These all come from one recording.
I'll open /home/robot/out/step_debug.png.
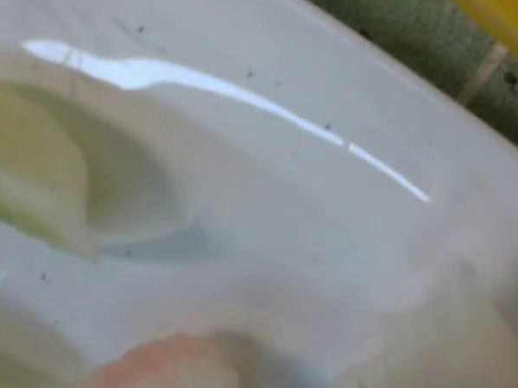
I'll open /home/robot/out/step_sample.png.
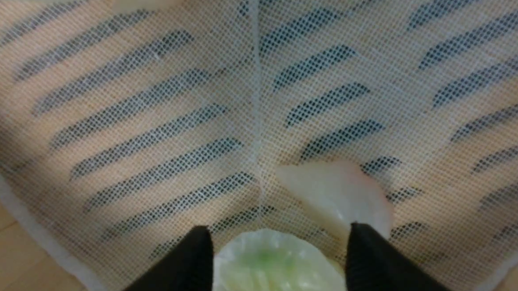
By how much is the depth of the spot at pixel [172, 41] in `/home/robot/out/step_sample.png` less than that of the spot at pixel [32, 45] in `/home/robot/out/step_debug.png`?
4.4 centimeters
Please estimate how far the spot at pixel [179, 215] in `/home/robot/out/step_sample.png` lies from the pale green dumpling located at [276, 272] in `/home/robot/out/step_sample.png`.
about 3.9 centimeters
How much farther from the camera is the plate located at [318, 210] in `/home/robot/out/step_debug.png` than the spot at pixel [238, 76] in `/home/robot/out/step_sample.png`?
2.9 centimeters
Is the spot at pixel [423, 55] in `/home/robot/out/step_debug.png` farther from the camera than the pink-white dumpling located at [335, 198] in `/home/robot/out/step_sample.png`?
yes
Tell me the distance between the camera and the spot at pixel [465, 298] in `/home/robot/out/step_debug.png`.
about 15.1 centimeters
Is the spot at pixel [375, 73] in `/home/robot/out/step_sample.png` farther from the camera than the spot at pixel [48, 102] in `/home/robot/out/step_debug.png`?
no
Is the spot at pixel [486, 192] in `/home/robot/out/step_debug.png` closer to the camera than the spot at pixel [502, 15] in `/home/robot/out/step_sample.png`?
no
